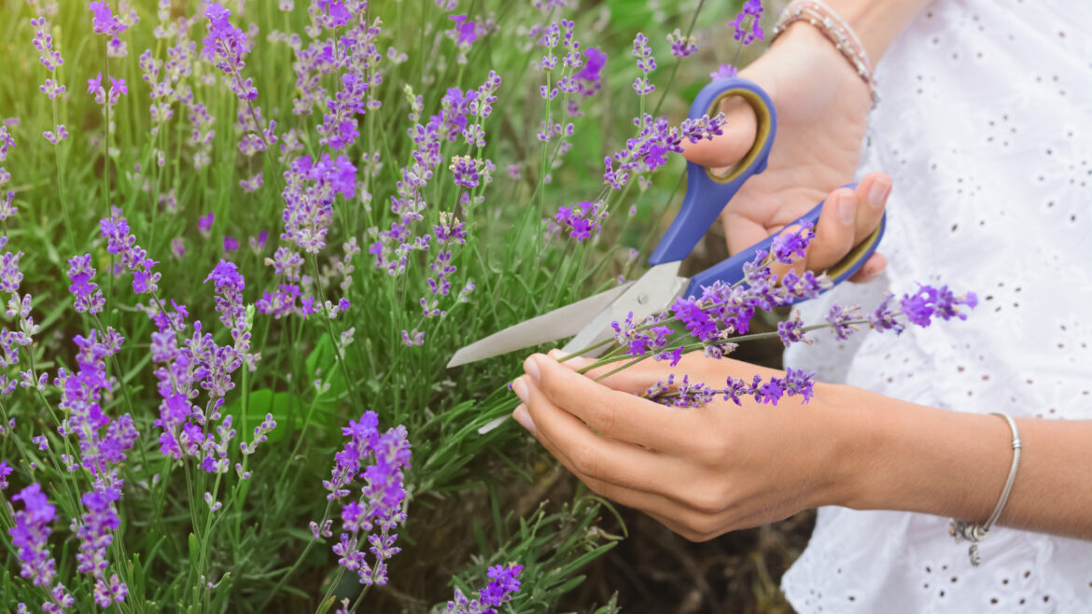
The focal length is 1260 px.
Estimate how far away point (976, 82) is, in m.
0.697
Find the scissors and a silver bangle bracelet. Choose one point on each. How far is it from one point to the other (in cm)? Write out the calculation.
Scissors: pixel (670, 248), depth: about 59.0 cm
Silver bangle bracelet: pixel (984, 528), depth: about 58.2 cm
Offset in the image plane: about 19.3 cm
Depth offset = 59.0 - 58.2 = 0.8 cm
Total distance = sqrt(offset in the image plane^2 + depth offset^2) = sqrt(19.3^2 + 0.8^2) = 19.3 cm
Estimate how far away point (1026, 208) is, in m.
0.656
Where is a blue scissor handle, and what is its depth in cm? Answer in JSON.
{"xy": [749, 256], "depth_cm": 56.9}
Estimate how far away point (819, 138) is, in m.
0.692
